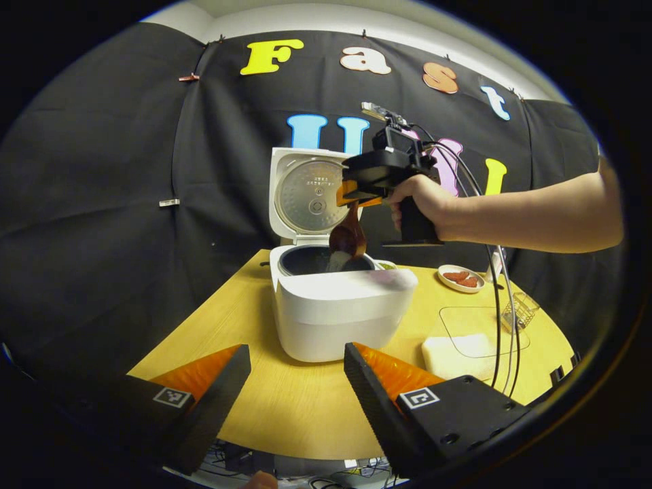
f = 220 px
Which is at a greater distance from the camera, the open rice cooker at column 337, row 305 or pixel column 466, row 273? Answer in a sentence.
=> Ranking the open rice cooker at column 337, row 305 and pixel column 466, row 273 by depth, the farther comes out as pixel column 466, row 273.
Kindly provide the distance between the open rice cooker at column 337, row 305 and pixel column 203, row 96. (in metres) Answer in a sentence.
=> The Euclidean distance from the open rice cooker at column 337, row 305 to pixel column 203, row 96 measures 1.093 m.
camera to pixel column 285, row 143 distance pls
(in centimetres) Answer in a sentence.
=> The camera sees pixel column 285, row 143 at a depth of 78.6 cm.
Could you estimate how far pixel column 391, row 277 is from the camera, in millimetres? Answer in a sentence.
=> Relative to the camera, pixel column 391, row 277 sits at a depth of 335 mm.
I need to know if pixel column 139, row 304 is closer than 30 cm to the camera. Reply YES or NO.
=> NO
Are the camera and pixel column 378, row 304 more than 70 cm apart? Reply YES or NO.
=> NO
